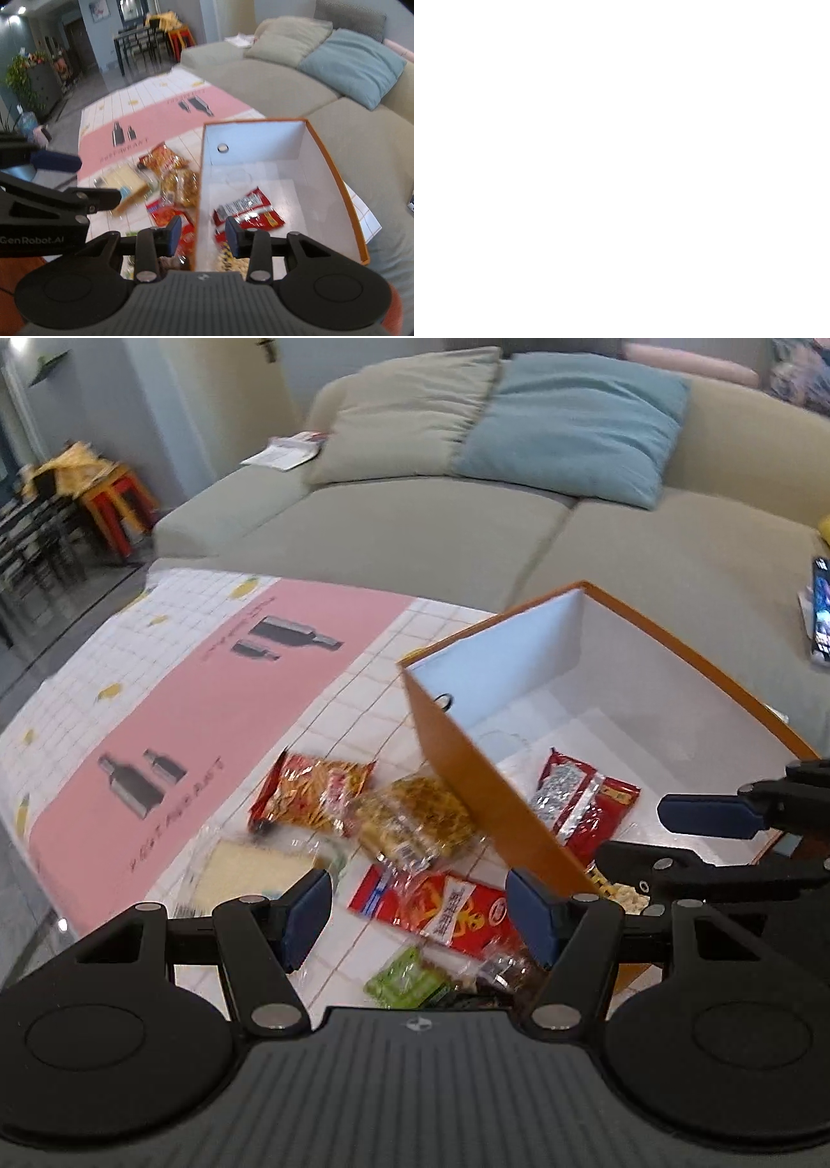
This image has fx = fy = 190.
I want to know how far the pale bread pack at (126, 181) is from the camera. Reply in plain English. 415 mm from the camera.
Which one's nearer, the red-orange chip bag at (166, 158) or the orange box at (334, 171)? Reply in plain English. The orange box is nearer the lens.
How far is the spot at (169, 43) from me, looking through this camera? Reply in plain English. Approximately 2624 mm.
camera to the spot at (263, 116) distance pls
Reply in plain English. Around 556 mm.
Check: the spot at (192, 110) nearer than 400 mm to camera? Nope
